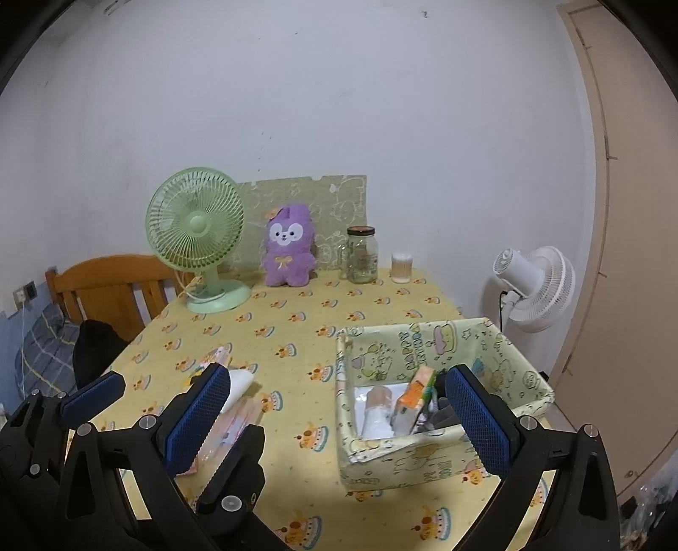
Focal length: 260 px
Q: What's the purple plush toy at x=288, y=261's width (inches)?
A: 5
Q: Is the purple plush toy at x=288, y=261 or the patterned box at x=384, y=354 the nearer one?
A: patterned box
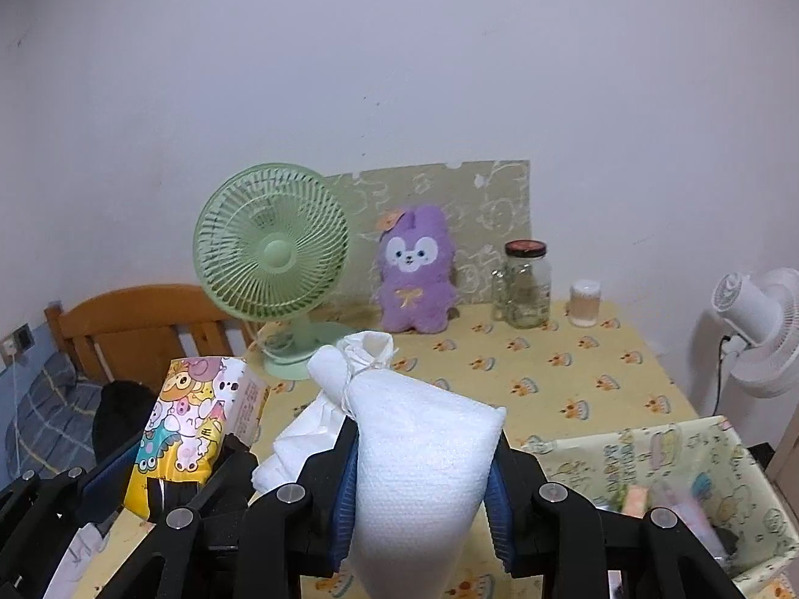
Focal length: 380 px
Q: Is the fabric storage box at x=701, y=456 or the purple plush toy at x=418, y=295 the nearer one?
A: fabric storage box
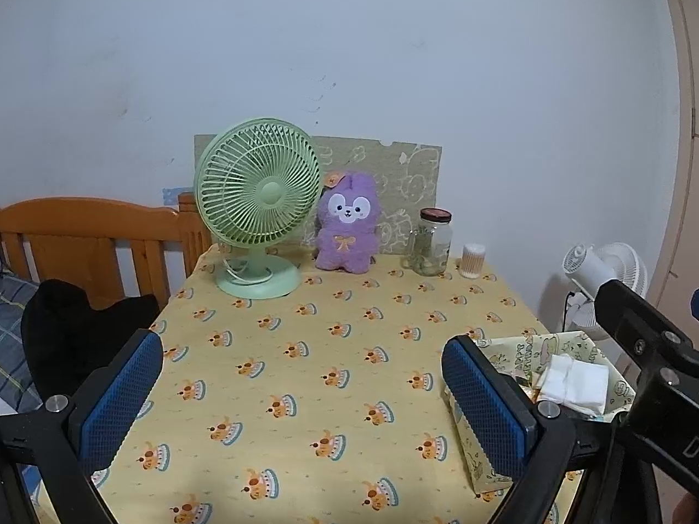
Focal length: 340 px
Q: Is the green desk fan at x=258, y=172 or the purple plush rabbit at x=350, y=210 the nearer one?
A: green desk fan
